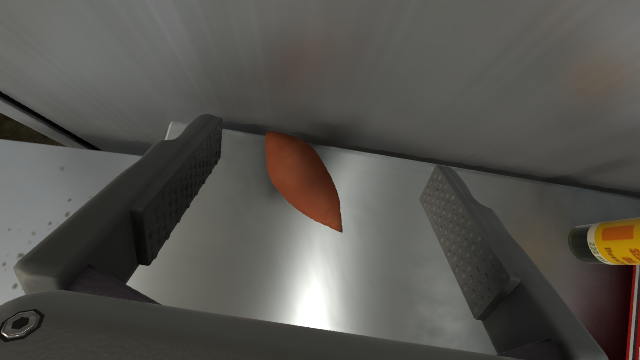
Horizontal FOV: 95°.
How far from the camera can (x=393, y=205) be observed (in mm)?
386

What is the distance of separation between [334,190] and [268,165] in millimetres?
83

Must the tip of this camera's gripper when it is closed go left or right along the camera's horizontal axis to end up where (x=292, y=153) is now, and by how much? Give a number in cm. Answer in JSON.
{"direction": "left", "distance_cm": 3.5}

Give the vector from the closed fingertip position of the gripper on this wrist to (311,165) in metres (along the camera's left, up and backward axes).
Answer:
(0.014, 0.007, -0.183)

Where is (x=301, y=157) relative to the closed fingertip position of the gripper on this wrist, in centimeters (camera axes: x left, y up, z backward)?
(2.5, 1.6, -18.3)

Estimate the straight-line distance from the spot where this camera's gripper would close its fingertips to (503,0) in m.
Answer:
0.165

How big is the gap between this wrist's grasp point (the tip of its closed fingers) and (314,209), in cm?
19.2

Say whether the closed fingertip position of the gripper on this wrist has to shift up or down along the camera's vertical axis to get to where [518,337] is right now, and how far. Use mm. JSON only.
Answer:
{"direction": "down", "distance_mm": 55}

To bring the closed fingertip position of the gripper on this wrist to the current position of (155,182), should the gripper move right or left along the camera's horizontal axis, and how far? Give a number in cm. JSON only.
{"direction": "left", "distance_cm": 5.3}

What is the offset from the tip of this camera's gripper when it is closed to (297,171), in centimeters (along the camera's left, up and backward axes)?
(2.9, 0.0, -17.8)

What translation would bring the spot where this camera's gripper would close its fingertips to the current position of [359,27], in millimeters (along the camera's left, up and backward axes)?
(-27, 110, -83)

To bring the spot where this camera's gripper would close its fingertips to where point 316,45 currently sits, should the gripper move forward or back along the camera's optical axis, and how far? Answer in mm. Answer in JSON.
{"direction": "forward", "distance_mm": 108}

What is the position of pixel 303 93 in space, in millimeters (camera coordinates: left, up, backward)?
(19, 97, -329)

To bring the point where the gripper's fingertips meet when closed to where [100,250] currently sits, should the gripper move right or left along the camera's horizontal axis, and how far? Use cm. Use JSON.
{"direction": "left", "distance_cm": 5.4}

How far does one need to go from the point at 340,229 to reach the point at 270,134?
0.143 metres

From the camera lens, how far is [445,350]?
1.97 inches

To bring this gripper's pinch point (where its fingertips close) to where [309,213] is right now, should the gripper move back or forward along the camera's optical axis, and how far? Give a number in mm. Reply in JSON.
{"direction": "forward", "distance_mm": 192}

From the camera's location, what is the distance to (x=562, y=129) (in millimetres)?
326

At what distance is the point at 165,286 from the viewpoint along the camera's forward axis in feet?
1.102

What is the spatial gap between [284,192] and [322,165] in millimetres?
54
